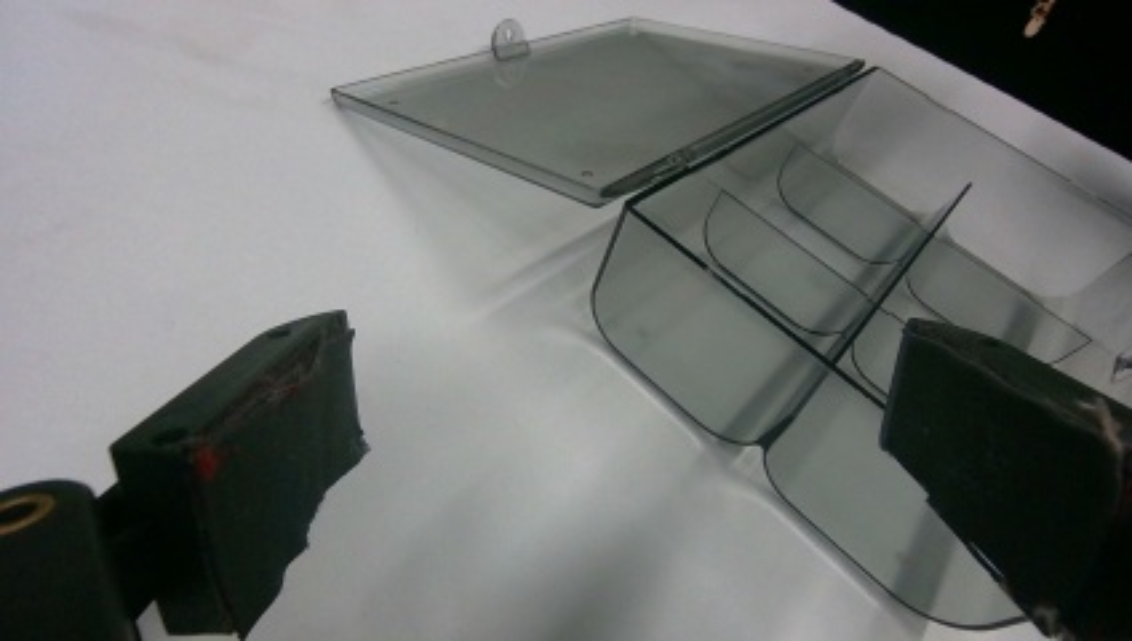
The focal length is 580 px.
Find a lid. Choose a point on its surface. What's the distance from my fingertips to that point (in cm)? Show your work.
Where the fingertips would meet: at (615, 359), depth ≈ 11.4 cm
Lid: at (596, 108), depth ≈ 25.3 cm
Ahead = object depth − fingertip depth = 25.3 − 11.4 = 13.9 cm
Right of the fingertips ≈ 0.4 cm
Down from the fingertips ≈ -10.1 cm
Distance = √(ahead² + right² + down²) = √(13.9² + 0.4² + (-10.1)²) = 17.2 cm
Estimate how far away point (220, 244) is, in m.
0.157
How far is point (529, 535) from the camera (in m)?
0.128
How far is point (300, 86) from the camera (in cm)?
21.1
